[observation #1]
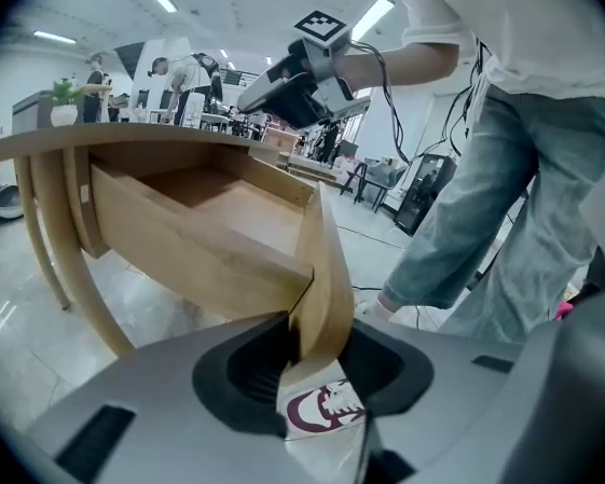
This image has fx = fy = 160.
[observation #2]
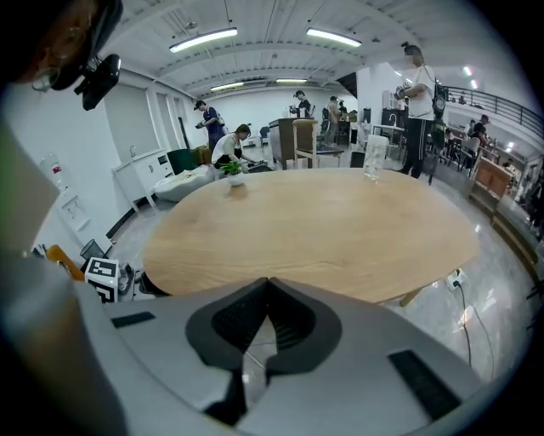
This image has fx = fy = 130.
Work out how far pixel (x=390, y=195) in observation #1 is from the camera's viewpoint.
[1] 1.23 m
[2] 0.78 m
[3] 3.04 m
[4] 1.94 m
3
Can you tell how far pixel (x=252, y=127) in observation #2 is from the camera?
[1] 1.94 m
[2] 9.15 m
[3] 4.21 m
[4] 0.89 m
3
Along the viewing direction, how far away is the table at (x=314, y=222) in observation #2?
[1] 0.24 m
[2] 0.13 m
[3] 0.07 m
1
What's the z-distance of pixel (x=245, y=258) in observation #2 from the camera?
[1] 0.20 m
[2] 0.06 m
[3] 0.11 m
1
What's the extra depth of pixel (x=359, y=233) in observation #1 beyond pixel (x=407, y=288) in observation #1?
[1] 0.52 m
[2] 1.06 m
2
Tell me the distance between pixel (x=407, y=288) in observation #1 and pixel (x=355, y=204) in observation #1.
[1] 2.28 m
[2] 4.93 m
1
